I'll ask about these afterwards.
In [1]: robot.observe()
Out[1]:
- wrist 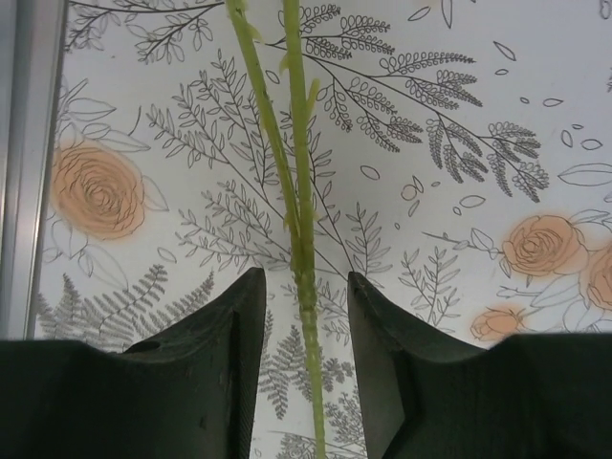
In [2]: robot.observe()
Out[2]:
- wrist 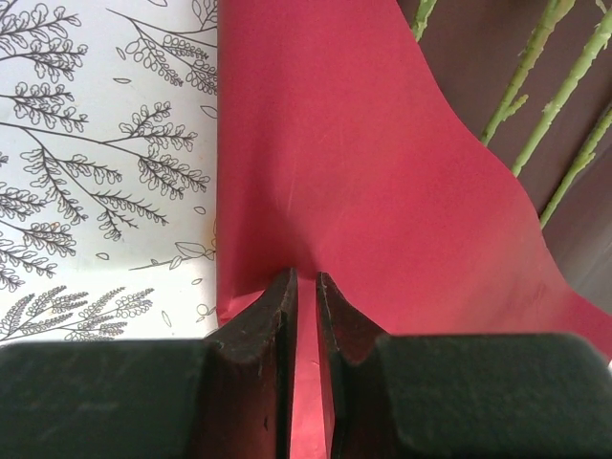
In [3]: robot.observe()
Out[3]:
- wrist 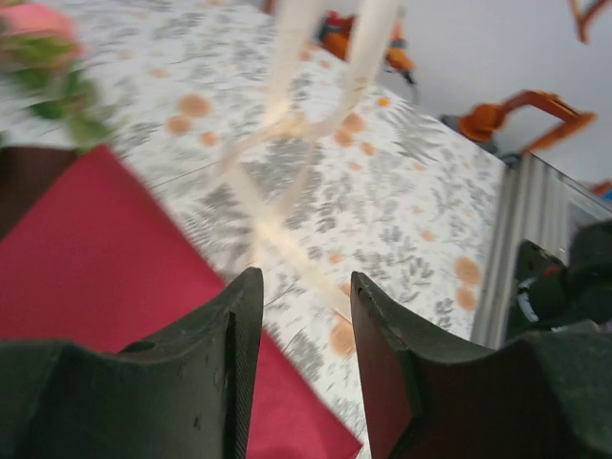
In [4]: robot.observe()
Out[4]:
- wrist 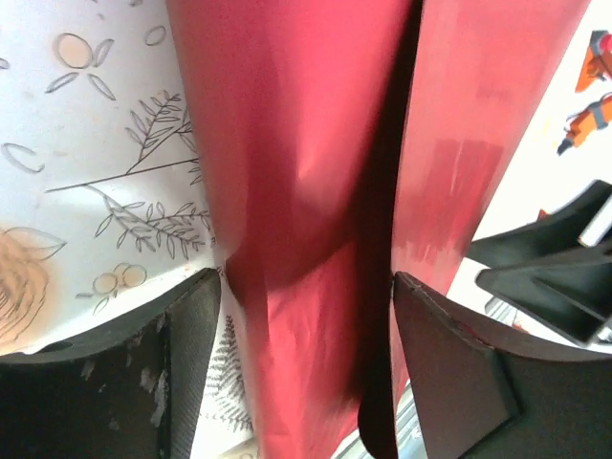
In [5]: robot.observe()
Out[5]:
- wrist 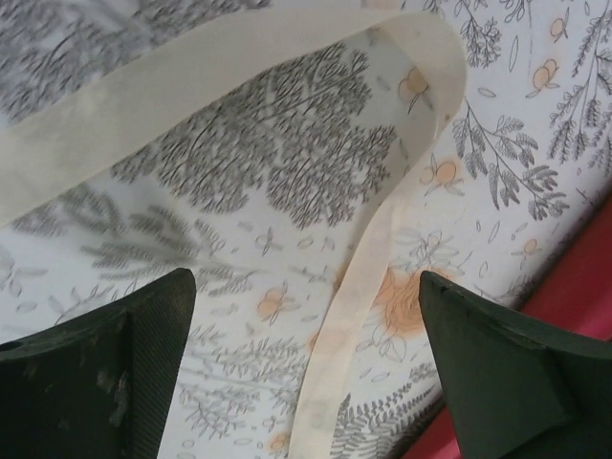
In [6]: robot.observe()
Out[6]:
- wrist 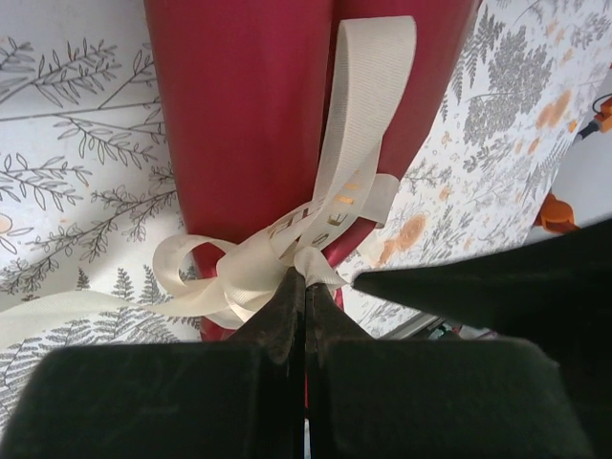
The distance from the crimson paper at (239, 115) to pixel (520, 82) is 35.1 centimeters.
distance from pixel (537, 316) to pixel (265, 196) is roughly 12.2 centimeters
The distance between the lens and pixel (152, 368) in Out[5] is 11.0 centimeters.
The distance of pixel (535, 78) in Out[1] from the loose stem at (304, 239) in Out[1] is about 9.7 centimeters.
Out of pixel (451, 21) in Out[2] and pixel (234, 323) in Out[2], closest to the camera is pixel (234, 323) in Out[2].
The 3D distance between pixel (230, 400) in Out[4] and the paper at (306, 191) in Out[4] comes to 13.4 centimeters.
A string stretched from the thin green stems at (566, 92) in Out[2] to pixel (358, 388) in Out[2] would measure 18.1 centimeters.
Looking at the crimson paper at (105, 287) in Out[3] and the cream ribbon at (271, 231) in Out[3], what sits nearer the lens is the crimson paper.
